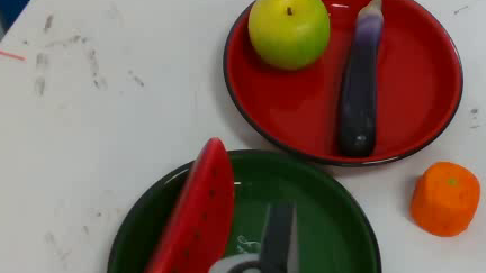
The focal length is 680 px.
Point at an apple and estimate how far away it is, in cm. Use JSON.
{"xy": [289, 23], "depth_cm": 66.2}
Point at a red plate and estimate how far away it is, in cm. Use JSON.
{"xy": [291, 107], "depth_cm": 68.6}
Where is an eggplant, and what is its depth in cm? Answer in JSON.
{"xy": [359, 88], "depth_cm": 65.4}
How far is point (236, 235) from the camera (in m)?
0.593
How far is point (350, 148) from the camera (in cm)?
62.9
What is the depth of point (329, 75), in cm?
71.2
